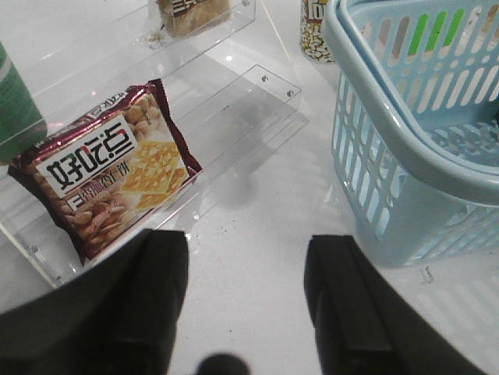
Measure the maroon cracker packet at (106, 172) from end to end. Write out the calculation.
Actual span ≈ 13.7 cm
Opposite edges: (48, 211), (176, 127)
Span in the image = √((176 − 48)² + (211 − 127)²) = 153 px
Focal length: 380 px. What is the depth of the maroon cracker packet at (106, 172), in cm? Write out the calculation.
Distance = focal length × actual span / span in the image = 380 × 13.7 / 153 = 34.0 cm
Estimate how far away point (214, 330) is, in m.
0.341
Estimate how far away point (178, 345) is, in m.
0.334
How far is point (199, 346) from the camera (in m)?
0.333
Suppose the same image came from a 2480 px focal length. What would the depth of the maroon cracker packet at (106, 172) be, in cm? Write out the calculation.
Distance = focal length × actual span / span in the image = 2480 × 13.7 / 153 = 222.1 cm
